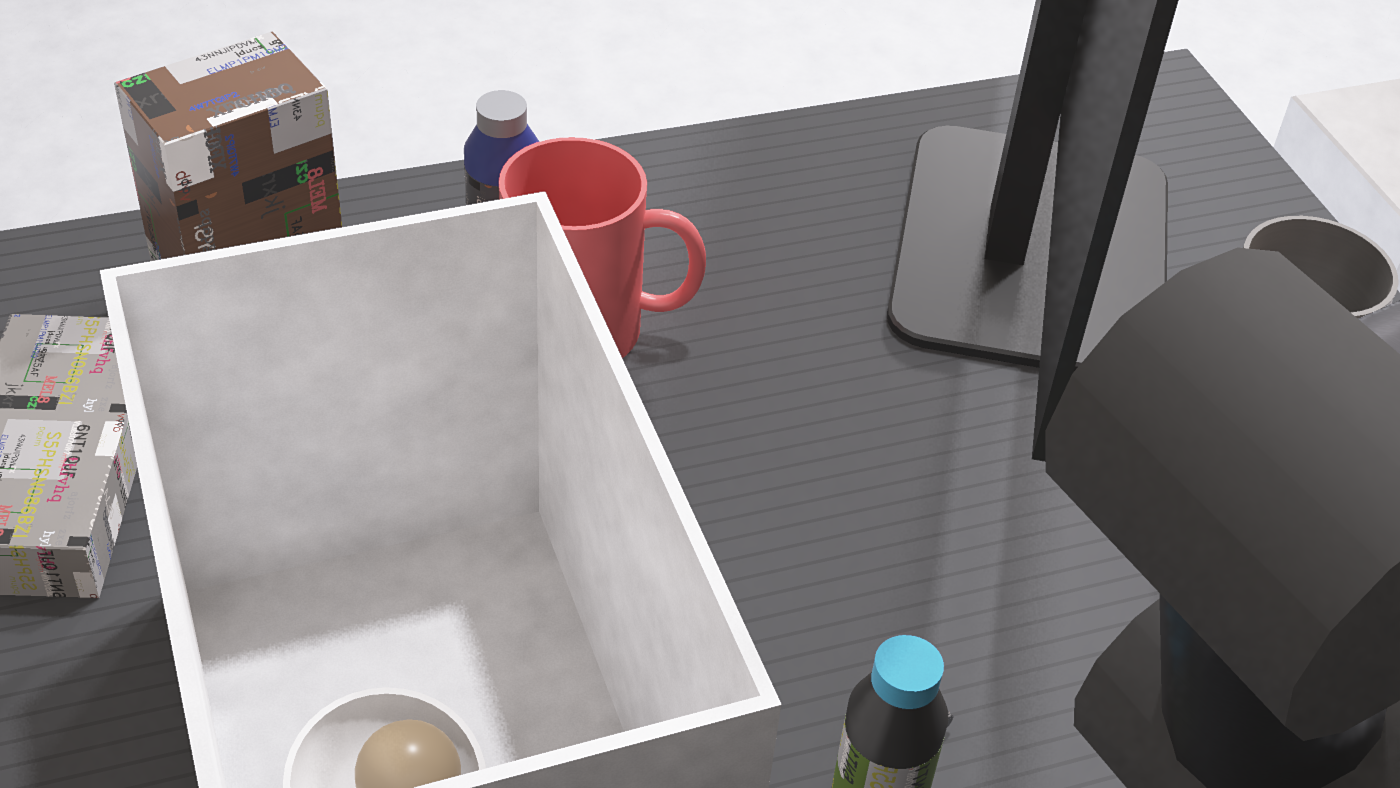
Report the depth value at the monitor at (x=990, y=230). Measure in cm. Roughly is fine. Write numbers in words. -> One hundred fourteen centimetres
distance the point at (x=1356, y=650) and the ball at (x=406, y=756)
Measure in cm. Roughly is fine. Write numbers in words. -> Forty-two centimetres
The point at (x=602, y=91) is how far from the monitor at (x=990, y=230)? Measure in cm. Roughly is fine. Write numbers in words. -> One hundred seventy-five centimetres
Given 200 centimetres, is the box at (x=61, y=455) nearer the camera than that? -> Yes
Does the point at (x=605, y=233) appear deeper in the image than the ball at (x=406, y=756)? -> Yes
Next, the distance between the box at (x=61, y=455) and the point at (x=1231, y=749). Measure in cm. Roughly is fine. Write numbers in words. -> Sixty-two centimetres
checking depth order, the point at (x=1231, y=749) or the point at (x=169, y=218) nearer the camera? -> The point at (x=1231, y=749)
